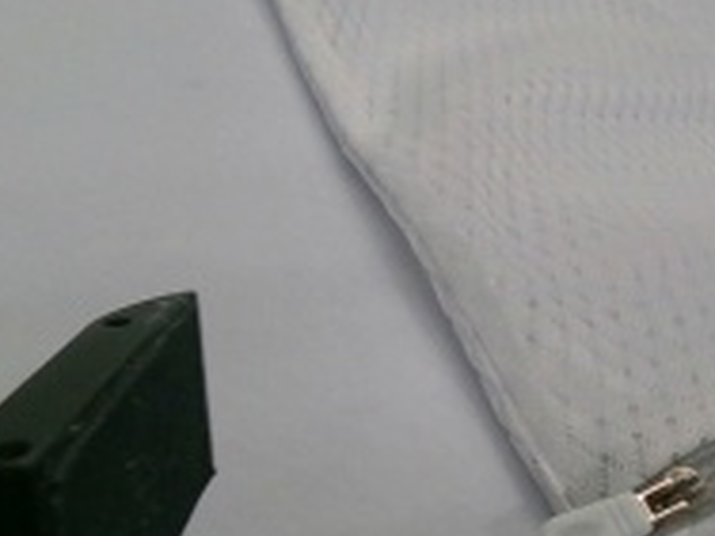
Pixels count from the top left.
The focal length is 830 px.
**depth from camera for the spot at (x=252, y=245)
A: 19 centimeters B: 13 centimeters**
A

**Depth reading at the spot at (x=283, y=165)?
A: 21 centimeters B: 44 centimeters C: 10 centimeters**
A

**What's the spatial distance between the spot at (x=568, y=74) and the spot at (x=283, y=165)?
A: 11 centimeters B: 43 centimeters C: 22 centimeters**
A

